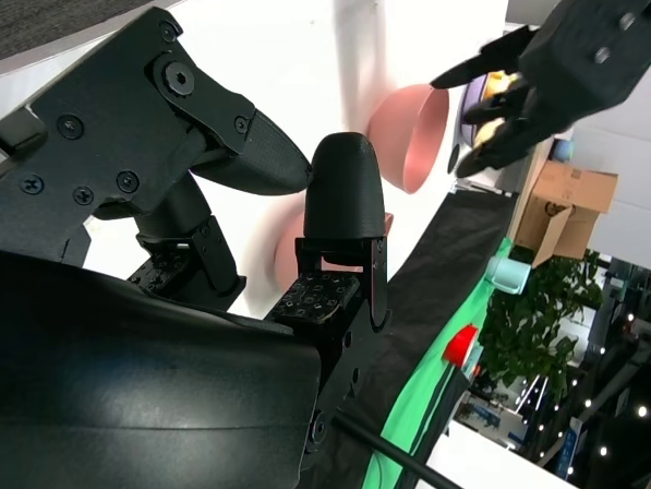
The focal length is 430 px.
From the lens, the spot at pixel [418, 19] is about 45.8 centimetres away.
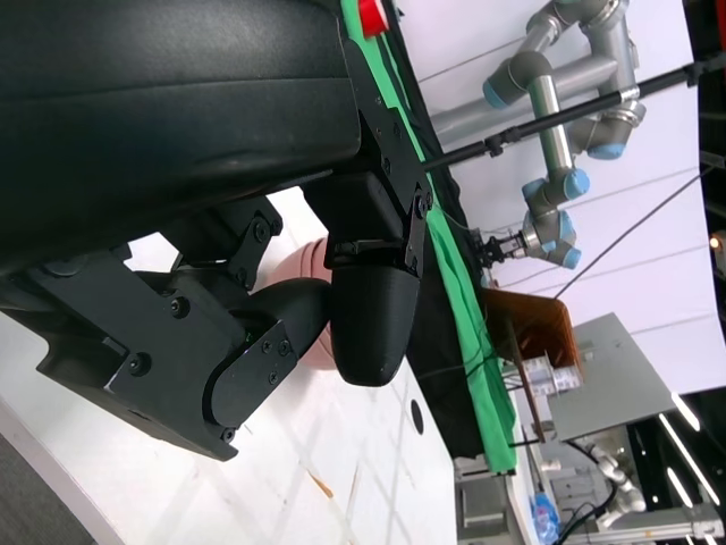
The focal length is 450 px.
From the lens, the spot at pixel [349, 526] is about 42.1 centimetres away.
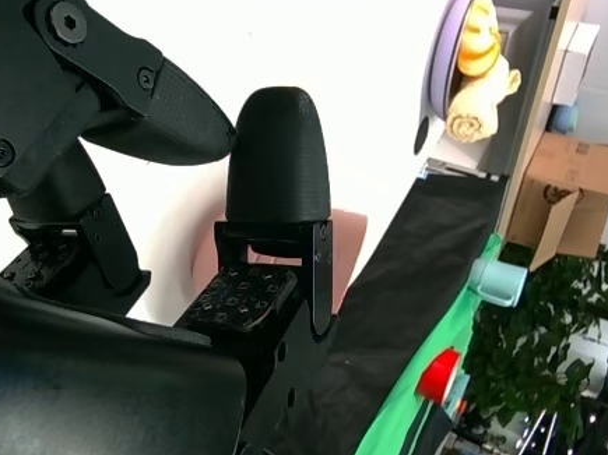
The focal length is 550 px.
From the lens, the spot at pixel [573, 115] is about 201.8 centimetres away.
